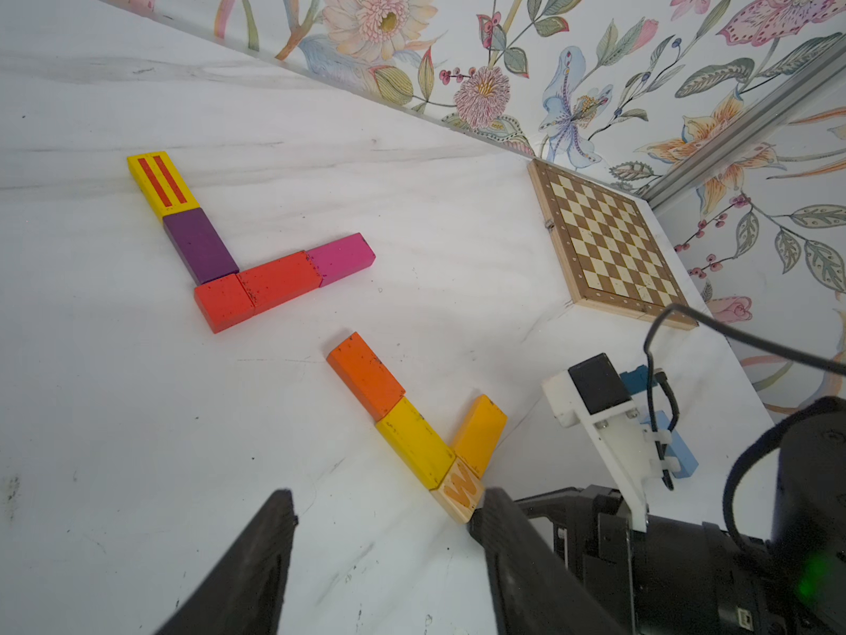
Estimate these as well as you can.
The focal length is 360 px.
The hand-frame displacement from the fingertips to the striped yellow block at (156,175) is 17.9 cm left, 5.1 cm up and 22.5 cm forward.
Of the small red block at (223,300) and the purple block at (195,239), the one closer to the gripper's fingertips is the small red block.
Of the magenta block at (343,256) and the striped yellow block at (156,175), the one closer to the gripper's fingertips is the magenta block.
